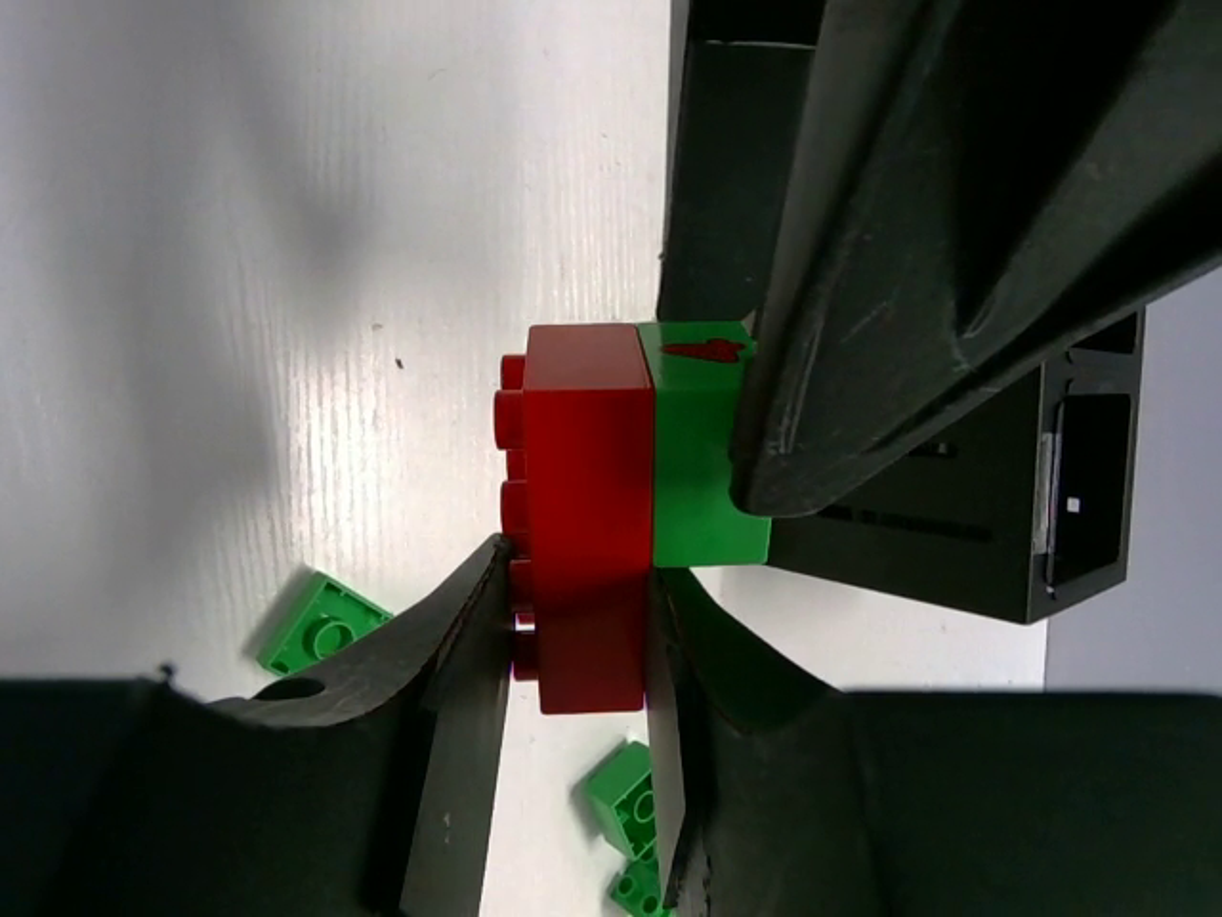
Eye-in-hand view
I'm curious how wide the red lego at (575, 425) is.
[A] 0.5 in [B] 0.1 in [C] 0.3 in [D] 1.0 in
[D] 1.0 in
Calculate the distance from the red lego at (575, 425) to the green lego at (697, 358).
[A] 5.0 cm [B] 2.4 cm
[B] 2.4 cm
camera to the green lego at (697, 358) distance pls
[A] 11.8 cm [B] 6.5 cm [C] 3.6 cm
[A] 11.8 cm
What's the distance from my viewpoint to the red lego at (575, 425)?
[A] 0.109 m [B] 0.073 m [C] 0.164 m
[A] 0.109 m
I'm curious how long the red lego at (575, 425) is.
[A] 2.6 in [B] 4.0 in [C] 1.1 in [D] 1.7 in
[A] 2.6 in
